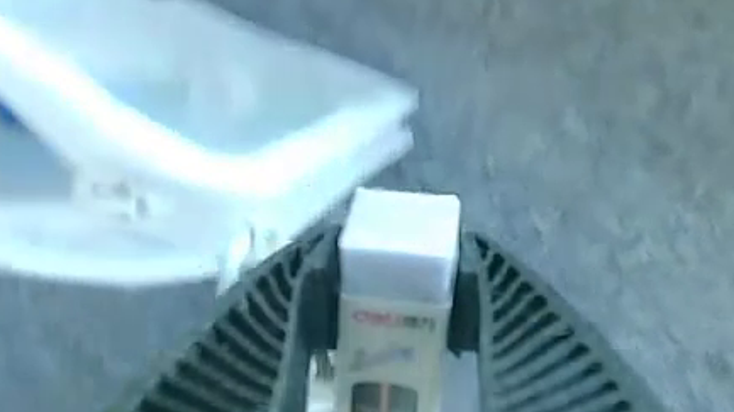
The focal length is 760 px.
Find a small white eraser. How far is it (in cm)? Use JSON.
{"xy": [394, 331], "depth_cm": 12.0}
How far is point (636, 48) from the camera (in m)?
0.350
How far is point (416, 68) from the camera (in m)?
0.345
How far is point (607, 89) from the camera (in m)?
0.340
